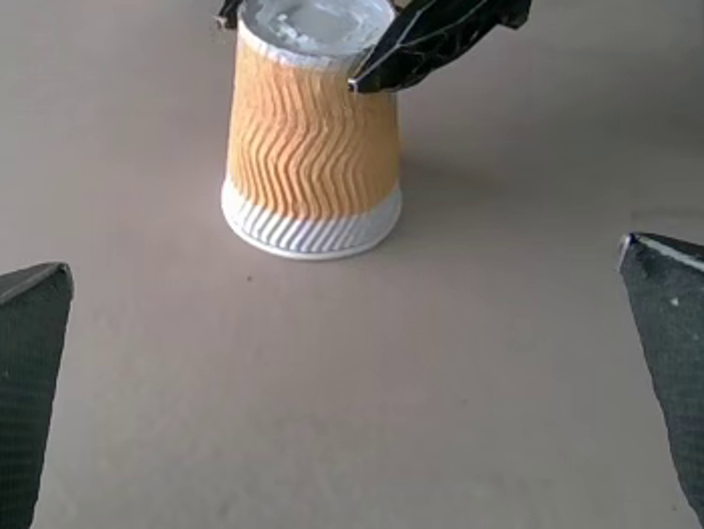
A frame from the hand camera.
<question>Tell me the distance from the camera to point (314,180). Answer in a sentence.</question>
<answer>The camera sees point (314,180) at a depth of 27.9cm.</answer>
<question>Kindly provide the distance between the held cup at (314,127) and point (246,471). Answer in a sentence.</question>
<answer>Measured in 3D, the distance from the held cup at (314,127) to point (246,471) is 11.3cm.</answer>
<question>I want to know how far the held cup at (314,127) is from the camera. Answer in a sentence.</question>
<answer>Along the camera's viewing axis, the held cup at (314,127) is 26.4cm out.</answer>
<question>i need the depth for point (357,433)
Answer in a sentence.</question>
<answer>The photo places point (357,433) at a depth of 25.5cm.</answer>
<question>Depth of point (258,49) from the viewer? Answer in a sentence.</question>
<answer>Along the camera's viewing axis, point (258,49) is 25.1cm out.</answer>
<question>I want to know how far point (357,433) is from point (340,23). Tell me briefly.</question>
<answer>Straight-line distance, point (357,433) to point (340,23): 13.3cm.</answer>
